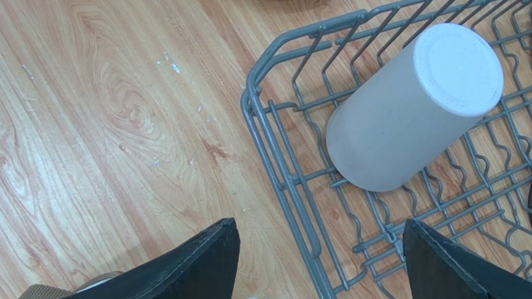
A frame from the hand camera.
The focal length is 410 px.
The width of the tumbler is 66 millimeters.
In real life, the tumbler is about 141 millimeters long.
